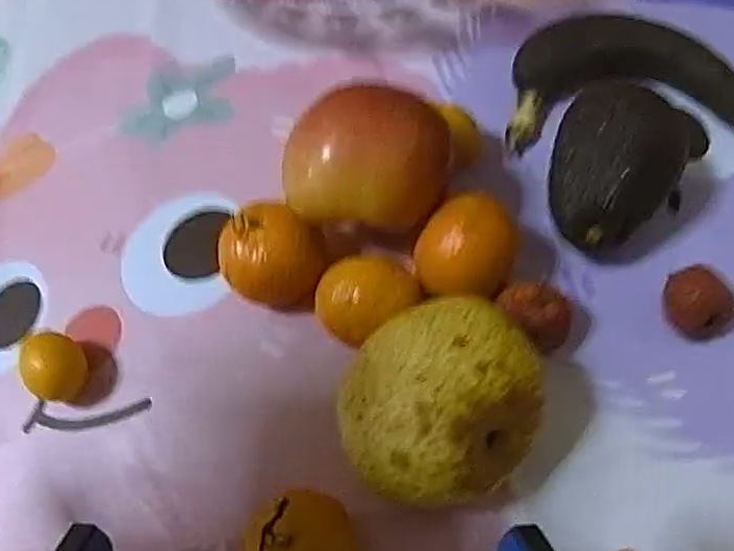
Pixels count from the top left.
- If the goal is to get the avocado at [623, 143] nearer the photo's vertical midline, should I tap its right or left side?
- Right
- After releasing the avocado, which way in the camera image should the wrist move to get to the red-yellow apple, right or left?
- Left
